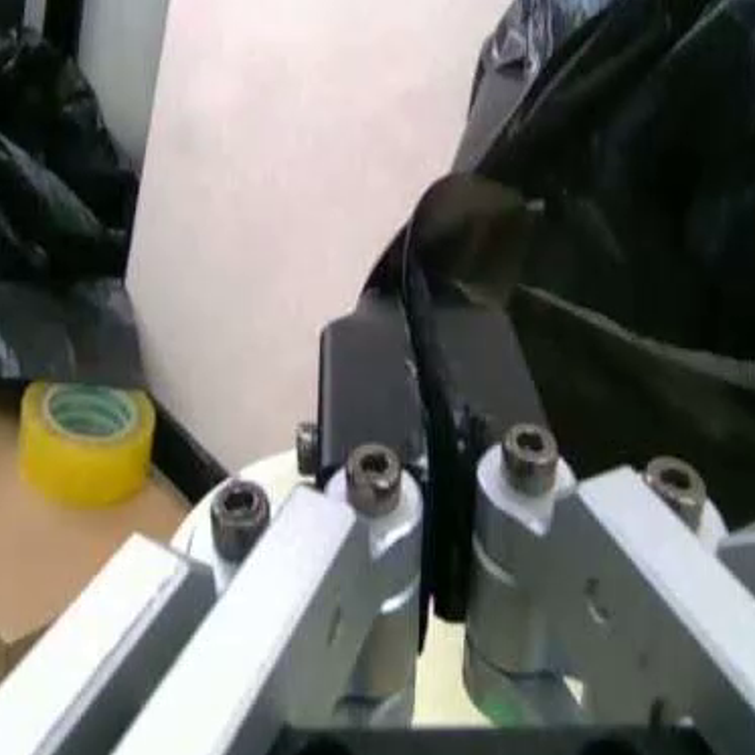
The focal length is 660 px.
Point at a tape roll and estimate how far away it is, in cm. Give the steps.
Location: (86, 436)
Opposite edges: (21, 441), (150, 449)
Span in pixels = sqrt((150 - 21)**2 + (449 - 441)**2) = 129 px
Physical span ~ 11.3 cm
Distance = focal length * physical span / span in pixels = 660 * 11.3 / 129 = 57.8 cm
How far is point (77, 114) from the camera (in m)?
0.954
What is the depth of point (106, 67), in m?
1.090
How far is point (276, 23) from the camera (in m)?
0.637
